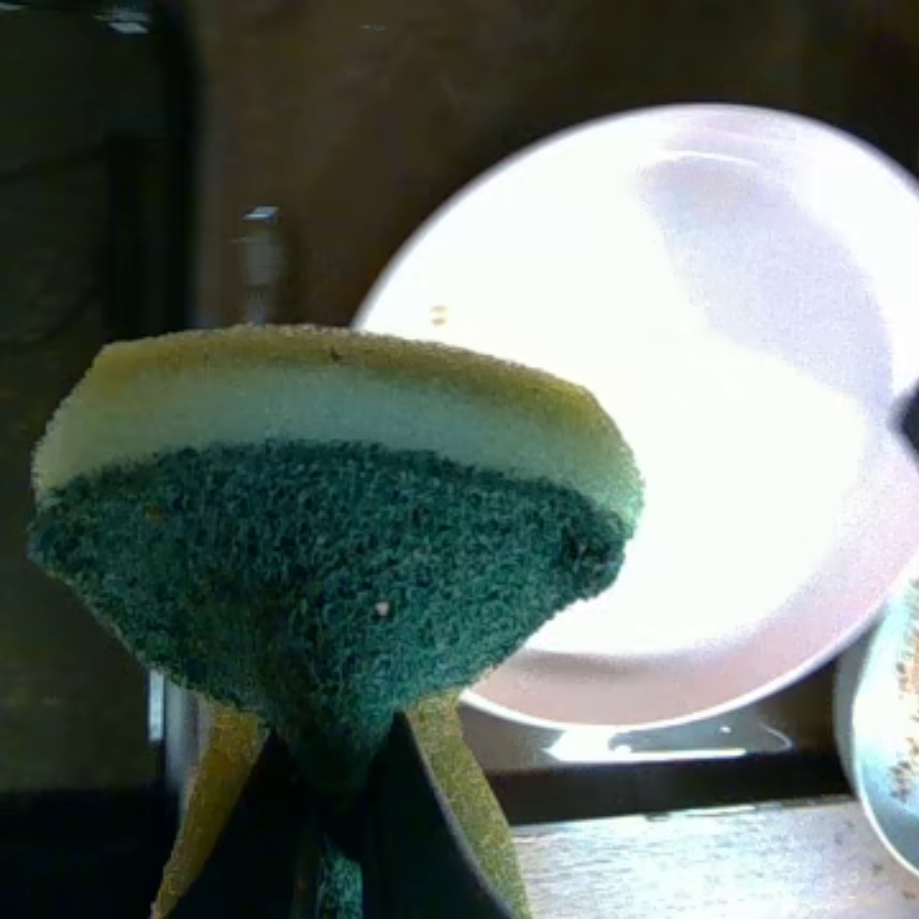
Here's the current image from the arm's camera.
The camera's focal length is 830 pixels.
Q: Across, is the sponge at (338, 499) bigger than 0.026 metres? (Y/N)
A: Y
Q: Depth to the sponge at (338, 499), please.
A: 0.077 metres
